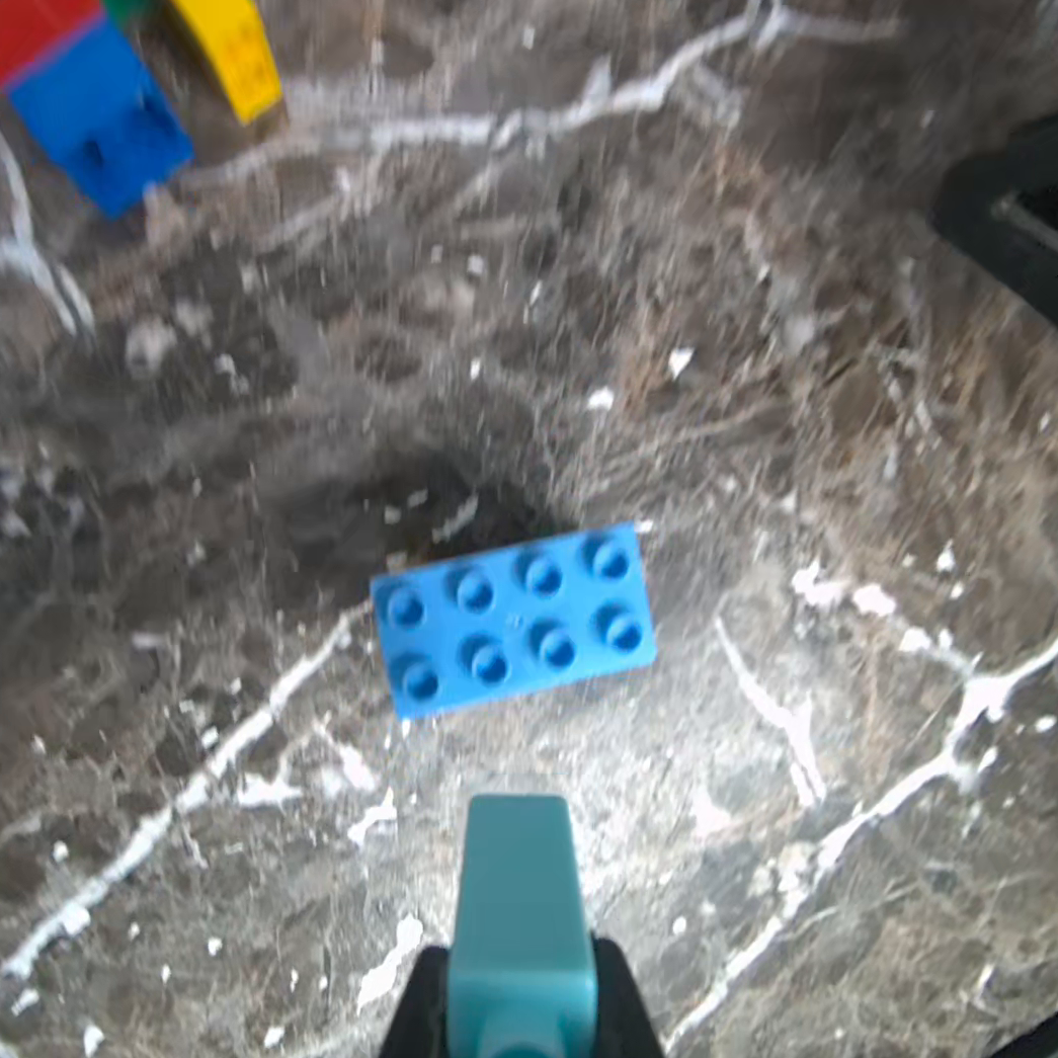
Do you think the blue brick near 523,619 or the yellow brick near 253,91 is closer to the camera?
the blue brick
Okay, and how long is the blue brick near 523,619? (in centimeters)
6.3 centimeters
